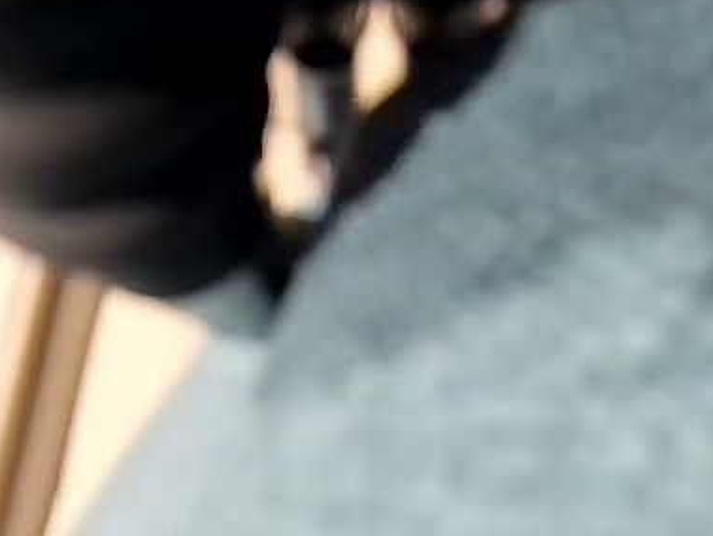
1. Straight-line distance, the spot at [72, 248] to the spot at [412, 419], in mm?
42 mm
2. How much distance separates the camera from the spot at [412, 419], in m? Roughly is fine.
0.06 m
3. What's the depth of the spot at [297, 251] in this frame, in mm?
87 mm
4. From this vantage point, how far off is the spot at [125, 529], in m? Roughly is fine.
0.08 m
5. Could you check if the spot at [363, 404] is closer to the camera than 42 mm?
nope
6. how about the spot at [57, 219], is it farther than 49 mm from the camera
yep
